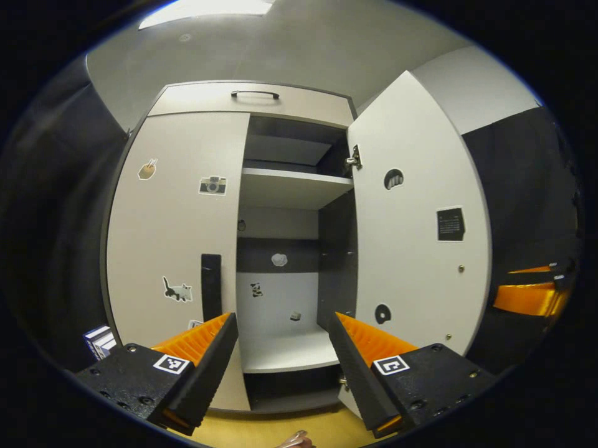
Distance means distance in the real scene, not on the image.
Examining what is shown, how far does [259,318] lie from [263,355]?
24.6 cm

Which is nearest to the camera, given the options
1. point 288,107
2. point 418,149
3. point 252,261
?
point 418,149

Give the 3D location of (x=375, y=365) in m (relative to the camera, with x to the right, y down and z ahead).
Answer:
(0.036, 0.072, 0.063)

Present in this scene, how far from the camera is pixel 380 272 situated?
315mm

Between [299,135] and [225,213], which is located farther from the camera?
[299,135]

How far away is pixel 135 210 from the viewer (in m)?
0.264

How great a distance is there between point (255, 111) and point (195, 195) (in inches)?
10.01

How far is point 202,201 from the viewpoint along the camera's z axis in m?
0.302

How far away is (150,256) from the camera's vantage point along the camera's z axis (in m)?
0.259

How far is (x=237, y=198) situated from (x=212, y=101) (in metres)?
0.294

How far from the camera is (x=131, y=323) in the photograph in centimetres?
21.7

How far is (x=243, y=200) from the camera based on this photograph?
57.2cm

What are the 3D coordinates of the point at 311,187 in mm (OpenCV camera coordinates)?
(31, -99, 469)

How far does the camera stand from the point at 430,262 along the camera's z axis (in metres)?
0.216

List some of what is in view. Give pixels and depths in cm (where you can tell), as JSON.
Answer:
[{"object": "black handle", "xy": [255, 94], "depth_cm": 38.1}, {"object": "striped box", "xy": [99, 341]}]

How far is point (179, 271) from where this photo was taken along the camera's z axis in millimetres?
269

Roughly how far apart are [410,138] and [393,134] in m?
0.044

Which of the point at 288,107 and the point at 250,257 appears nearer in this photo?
the point at 288,107
